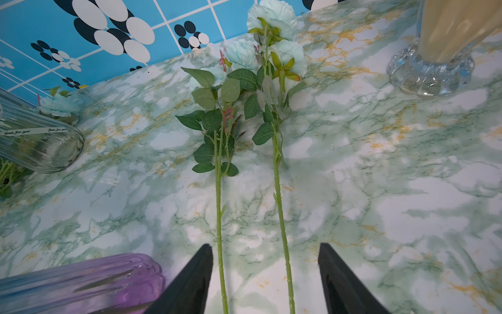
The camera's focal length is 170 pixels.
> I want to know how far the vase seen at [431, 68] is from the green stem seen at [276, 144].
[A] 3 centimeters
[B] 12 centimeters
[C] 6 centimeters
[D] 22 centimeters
[D] 22 centimeters
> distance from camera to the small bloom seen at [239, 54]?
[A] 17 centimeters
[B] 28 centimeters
[B] 28 centimeters
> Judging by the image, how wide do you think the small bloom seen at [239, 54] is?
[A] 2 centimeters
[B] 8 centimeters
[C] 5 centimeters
[C] 5 centimeters
